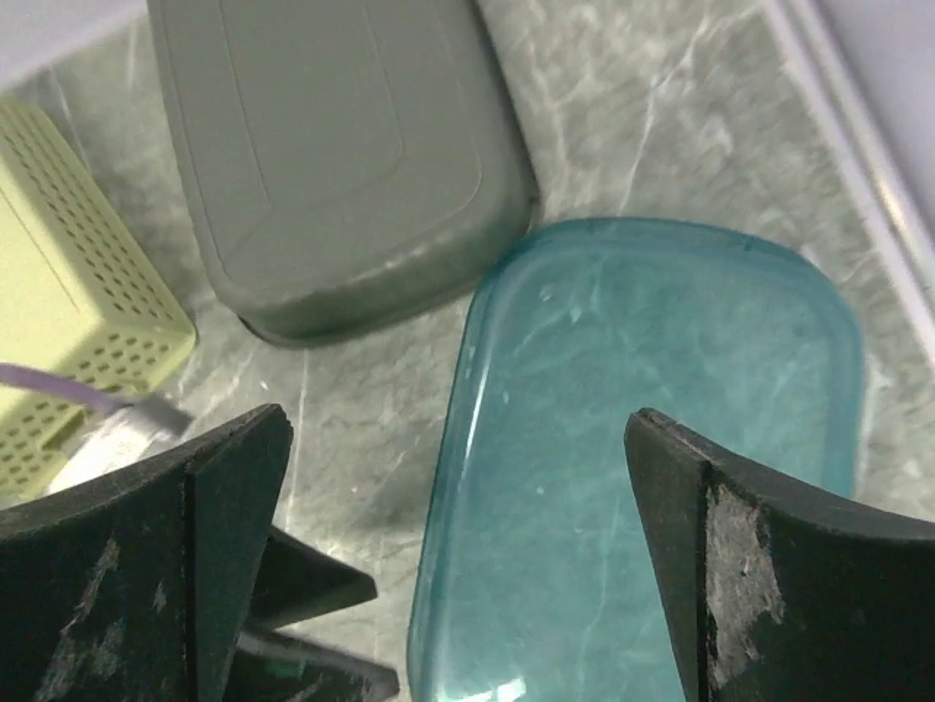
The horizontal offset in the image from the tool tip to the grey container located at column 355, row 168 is 7.9 cm left.
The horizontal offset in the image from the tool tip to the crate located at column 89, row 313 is 25.8 cm left.
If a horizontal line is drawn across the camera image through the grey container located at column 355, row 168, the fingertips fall below it.
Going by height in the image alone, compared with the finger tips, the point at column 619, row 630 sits lower.
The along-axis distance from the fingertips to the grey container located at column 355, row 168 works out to 25.1 cm.
